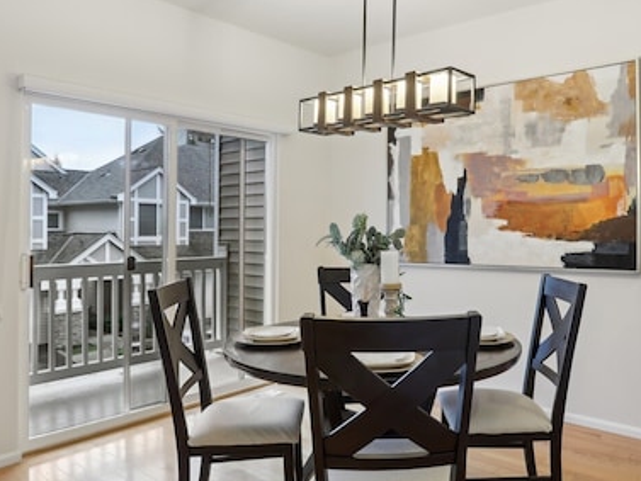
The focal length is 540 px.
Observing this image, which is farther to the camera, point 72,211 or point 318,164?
point 318,164

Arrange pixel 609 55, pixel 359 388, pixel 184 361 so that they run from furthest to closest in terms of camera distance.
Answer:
pixel 609 55 → pixel 184 361 → pixel 359 388

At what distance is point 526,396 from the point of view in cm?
235

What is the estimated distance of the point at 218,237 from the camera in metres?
4.17

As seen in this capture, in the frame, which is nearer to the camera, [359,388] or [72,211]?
[359,388]

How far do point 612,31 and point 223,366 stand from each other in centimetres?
365

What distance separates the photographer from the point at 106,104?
3.44m

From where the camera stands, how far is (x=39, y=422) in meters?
3.50

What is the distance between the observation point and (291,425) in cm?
215

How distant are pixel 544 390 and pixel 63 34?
361cm

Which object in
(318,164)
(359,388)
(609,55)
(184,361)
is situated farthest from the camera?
(318,164)

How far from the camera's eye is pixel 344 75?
15.2 feet

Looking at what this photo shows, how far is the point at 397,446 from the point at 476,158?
233 centimetres

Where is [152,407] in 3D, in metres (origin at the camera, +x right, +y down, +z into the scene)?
(-1.07, 1.08, 3.73)

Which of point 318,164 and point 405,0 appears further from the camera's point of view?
point 318,164

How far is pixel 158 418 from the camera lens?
3.69 m

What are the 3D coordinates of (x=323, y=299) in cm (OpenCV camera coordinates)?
(3, 36, 326)

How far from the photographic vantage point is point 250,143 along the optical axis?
4306mm

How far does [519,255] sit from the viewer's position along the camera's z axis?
3415mm

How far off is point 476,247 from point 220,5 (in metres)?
2.37

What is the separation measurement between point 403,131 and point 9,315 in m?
2.76

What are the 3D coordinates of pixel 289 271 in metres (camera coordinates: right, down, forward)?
(-0.23, 0.25, 4.45)

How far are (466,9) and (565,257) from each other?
70.4 inches
